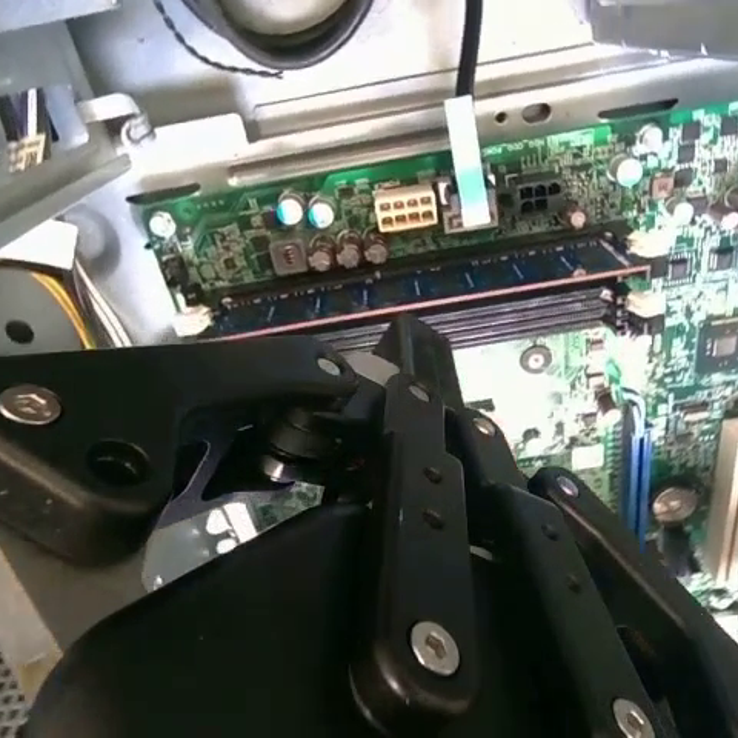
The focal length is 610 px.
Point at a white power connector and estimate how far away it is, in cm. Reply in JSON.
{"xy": [403, 208], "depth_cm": 18.5}
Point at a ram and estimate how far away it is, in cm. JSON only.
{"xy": [426, 286], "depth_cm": 18.3}
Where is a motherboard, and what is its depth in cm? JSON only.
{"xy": [701, 369], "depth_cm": 23.0}
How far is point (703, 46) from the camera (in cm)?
12.3
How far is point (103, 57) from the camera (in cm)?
18.4
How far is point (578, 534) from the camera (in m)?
0.105
